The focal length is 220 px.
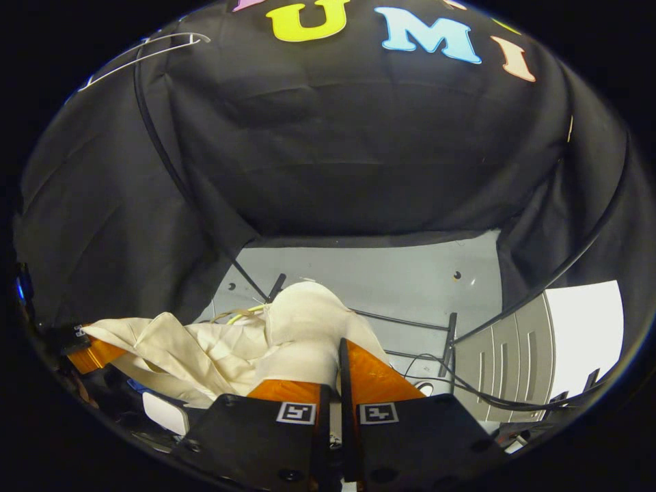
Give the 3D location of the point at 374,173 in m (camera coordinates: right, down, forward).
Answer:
(0.187, -0.340, 0.838)

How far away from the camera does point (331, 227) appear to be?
1.154 m

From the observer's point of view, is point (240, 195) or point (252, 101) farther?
point (240, 195)

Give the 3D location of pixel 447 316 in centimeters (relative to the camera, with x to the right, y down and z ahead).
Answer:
(55.5, 37.3, 86.2)

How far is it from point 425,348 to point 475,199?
83.7 cm

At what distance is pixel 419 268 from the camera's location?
3.500 ft

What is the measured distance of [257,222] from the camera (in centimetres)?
114.0

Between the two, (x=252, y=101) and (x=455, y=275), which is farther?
(x=455, y=275)

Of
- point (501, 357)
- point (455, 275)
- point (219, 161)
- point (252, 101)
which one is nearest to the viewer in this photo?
point (501, 357)

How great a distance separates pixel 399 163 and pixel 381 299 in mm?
695

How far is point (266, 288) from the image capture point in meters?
1.125

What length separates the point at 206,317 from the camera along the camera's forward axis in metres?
0.959

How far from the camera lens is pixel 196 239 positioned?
94.7 cm

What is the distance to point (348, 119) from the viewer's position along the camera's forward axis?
655 millimetres

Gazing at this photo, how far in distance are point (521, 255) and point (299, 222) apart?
49.88 inches

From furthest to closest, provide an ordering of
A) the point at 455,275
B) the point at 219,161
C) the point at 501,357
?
1. the point at 455,275
2. the point at 219,161
3. the point at 501,357

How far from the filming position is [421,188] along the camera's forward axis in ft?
2.872

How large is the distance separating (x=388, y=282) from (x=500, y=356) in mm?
698

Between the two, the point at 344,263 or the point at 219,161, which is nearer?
the point at 219,161

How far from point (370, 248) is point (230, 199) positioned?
0.800 meters

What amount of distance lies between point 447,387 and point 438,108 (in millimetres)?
1225

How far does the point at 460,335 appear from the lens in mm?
779

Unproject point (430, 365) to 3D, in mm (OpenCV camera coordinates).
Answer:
(431, 575, 719)
